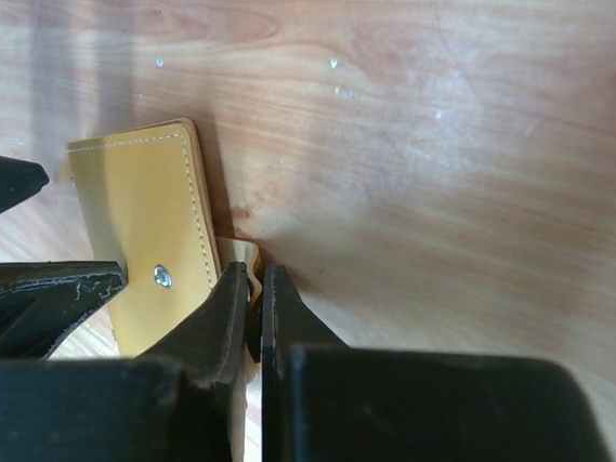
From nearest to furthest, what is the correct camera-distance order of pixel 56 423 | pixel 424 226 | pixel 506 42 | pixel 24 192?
pixel 56 423
pixel 506 42
pixel 424 226
pixel 24 192

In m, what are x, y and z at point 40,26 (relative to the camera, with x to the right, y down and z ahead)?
(-0.117, -0.090, 0.189)

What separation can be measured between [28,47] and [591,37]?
21.6cm

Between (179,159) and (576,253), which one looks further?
(179,159)

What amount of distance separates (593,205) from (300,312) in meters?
0.06

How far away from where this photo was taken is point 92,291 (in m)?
0.16

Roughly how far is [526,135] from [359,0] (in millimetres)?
50

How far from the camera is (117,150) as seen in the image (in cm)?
16.3

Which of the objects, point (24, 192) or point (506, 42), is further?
point (24, 192)

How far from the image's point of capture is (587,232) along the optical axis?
0.333ft

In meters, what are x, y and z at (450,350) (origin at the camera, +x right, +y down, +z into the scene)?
(0.037, 0.031, 0.126)

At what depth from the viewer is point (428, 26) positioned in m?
0.11

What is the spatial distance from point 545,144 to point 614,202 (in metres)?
0.02

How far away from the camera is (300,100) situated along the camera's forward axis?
12.9 centimetres

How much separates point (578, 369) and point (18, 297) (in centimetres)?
15.3

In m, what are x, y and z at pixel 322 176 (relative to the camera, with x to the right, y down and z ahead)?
(0.004, -0.015, 0.133)

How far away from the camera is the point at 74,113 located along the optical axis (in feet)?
0.63

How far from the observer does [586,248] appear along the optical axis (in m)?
0.10

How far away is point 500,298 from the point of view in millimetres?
115

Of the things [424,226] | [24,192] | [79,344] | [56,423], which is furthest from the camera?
[79,344]

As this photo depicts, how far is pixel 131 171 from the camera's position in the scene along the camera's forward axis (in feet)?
0.53

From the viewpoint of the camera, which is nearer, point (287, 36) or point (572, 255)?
point (572, 255)

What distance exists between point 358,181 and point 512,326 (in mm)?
51
